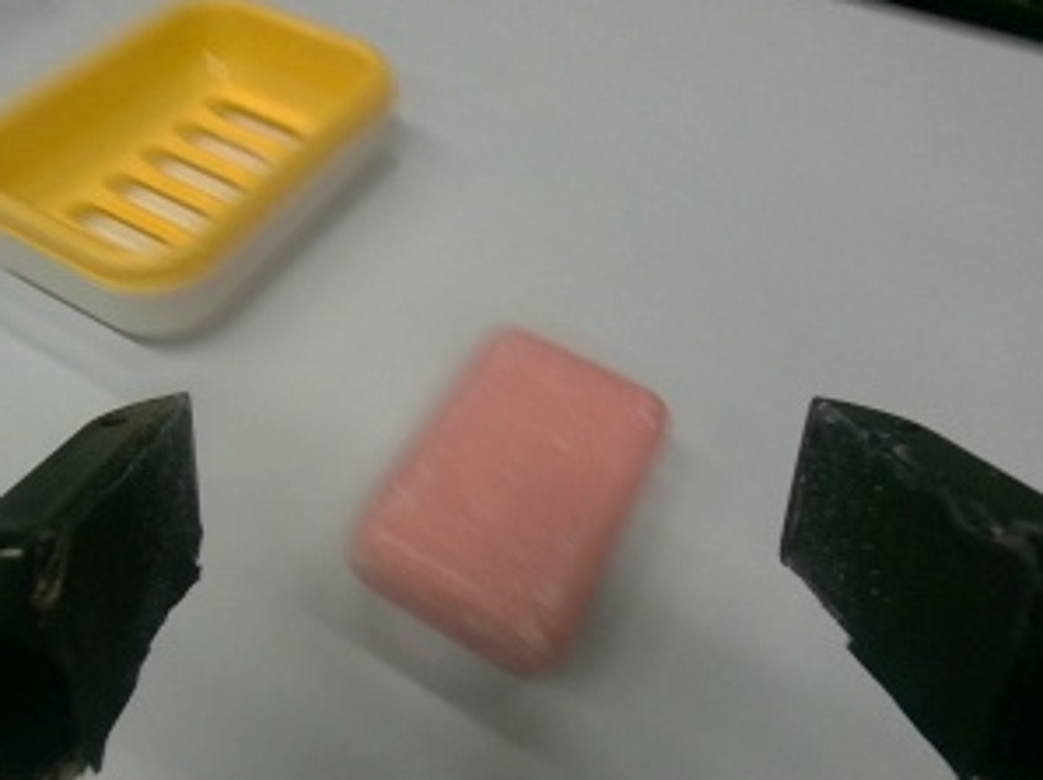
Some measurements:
Operator: I need the width of the soap bar. Reply in plain English.
Robot: My estimate is 4.9 cm.
Operator: Would you mind estimating how wide the yellow dish is? Reply in plain English.
Robot: About 13.8 cm across.
Operator: Report the depth value at the yellow dish. Reply in plain English.
Robot: Looks like 26.0 cm.
Operator: How big is the soap bar along its longest side? Reply in plain English.
Robot: Best guess, 7.4 cm.
Operator: Quick check: how far is the soap bar at pixel (516, 494) from the yellow dish at pixel (173, 152)? Reply in plain English.
Robot: They're about 17.7 cm apart.
